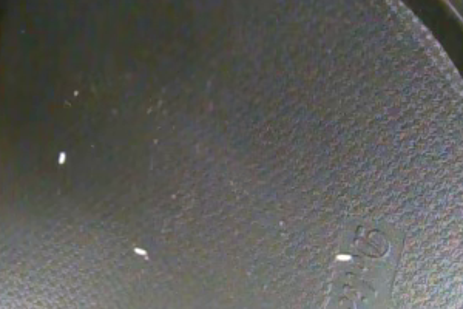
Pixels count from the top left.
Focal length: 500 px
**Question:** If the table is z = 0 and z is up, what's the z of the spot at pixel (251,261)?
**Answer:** 0.0 centimetres

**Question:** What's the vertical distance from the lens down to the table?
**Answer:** 23.8 centimetres

